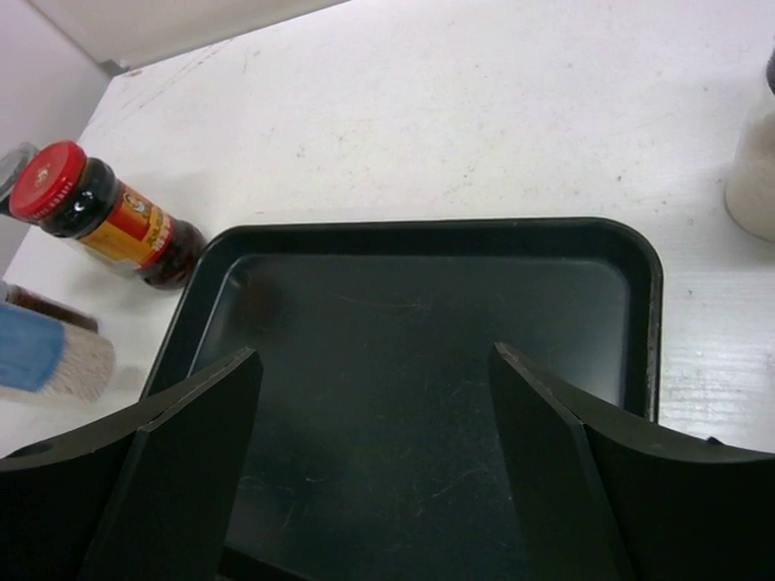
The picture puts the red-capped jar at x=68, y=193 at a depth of 12.8 inches.
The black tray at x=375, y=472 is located 6.3 inches from the end effector's fingertips.
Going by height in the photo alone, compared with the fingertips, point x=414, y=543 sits lower.
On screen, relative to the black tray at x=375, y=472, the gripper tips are higher.
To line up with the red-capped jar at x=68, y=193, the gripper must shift left.
